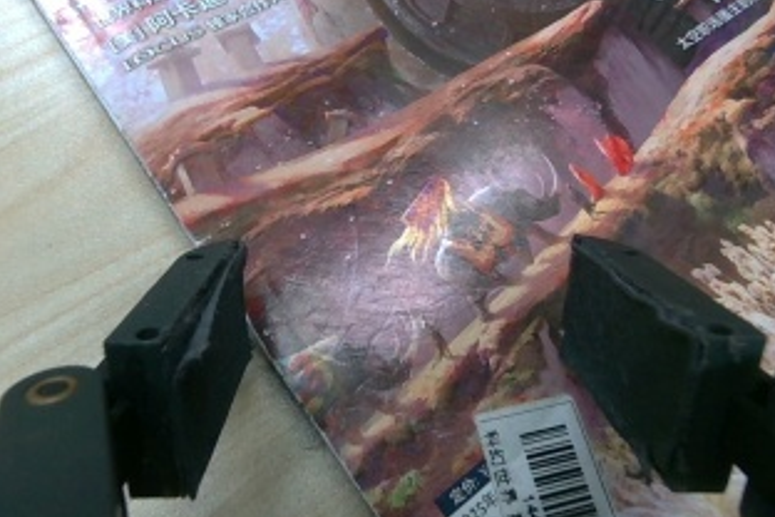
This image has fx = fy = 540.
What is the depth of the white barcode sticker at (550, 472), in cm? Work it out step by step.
Physical span ≈ 1.8 cm
Edges: (495, 487), (591, 462)
Span in the image = √((591 - 495)² + (487 - 462)²) = 99 px
Distance = focal length · physical span / span in the image = 540 · 1.8 / 99 = 9.8 cm
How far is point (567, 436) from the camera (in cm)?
9.5
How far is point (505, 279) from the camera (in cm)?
11.0
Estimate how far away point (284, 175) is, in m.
0.127
